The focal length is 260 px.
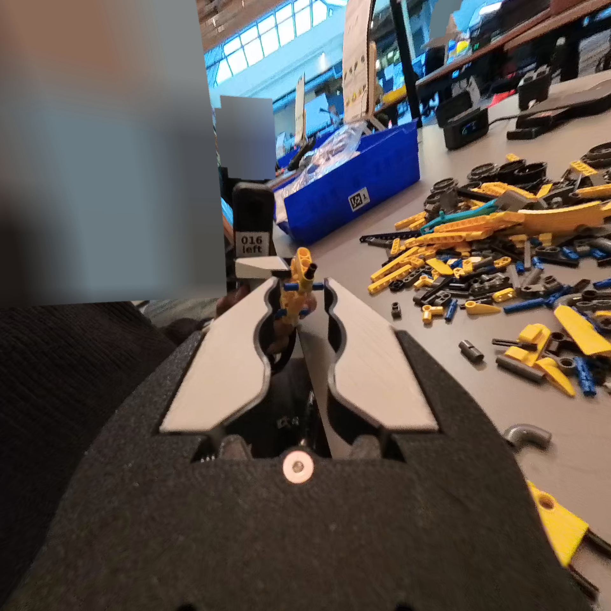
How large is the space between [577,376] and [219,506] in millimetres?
195

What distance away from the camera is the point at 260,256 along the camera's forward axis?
310mm

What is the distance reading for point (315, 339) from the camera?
0.28m

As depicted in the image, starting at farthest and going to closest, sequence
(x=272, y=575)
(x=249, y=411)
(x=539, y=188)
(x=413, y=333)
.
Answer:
(x=539, y=188), (x=413, y=333), (x=249, y=411), (x=272, y=575)

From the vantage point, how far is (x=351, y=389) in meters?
0.07

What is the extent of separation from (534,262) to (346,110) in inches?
56.38

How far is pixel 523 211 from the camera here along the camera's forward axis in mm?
233

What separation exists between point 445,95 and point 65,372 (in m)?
3.84

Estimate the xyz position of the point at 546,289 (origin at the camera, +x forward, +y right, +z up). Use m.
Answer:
(0.190, 0.178, 0.012)

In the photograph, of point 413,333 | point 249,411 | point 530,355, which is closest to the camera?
point 249,411

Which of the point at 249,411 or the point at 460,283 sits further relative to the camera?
the point at 460,283

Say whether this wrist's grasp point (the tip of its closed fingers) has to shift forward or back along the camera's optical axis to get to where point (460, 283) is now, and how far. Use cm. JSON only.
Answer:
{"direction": "forward", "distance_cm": 8.5}

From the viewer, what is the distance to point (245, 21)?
4.58m

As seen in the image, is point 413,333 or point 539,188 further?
point 539,188

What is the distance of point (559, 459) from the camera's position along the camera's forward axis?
0.12m

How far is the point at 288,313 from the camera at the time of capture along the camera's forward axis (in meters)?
0.17

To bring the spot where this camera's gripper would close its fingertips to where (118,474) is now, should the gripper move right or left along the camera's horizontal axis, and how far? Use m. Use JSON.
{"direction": "left", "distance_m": 0.040}

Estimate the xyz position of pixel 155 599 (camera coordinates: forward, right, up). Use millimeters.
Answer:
(37, -22, -43)

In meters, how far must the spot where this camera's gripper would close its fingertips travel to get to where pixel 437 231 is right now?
0.23

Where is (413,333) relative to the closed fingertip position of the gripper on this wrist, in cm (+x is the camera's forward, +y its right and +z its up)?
(6.9, 9.3, -3.9)

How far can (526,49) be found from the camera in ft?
5.62

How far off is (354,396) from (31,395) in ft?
0.64

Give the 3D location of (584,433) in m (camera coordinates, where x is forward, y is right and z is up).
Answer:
(0.126, 0.137, -0.063)

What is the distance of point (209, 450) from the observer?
6.1 cm

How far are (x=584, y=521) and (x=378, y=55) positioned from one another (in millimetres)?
6965

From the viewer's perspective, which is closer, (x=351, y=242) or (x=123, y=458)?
(x=123, y=458)

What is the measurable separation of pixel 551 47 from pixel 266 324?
262.8 cm
